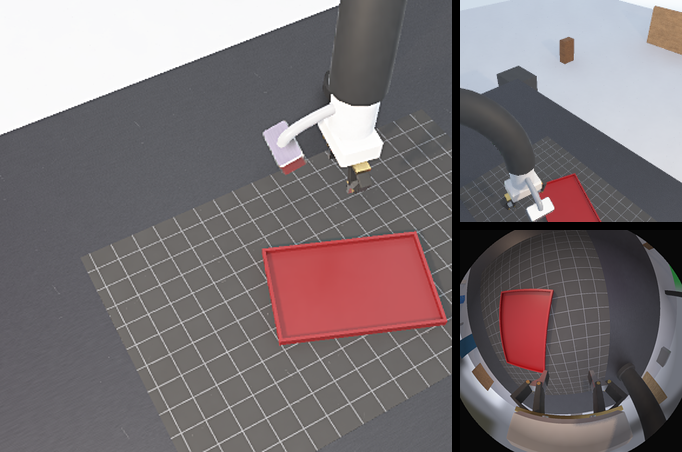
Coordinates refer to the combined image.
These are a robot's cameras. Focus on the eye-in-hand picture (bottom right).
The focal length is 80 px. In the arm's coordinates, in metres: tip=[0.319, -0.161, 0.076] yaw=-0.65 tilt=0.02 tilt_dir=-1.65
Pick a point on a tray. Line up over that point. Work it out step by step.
Tray: pixel (525, 326)
Going straight down, the gripper lands at: (567, 344)
Gap right in the image ≈ -0.106 m
Gap up in the image ≈ 0.050 m
Image right, in the arm's axes = (cos(yaw), sin(yaw)) = (cos(-0.65), sin(-0.65)) = (0.796, -0.605)
Image up, in the arm's axes = (-sin(yaw), cos(yaw)) = (0.605, 0.796)
Move = gap right · image right + gap up · image up = -0.106 · (0.796, -0.605) + 0.050 · (0.605, 0.796) = (-0.054, 0.104) m
New position = tip + move = (0.319, -0.161) + (-0.054, 0.104) = (0.265, -0.057) m
Distance to move = √((-0.054)² + 0.104²) = 0.117 m
Already lined up (within 0.02 m)? 0.117 ≥ 0.02, so no
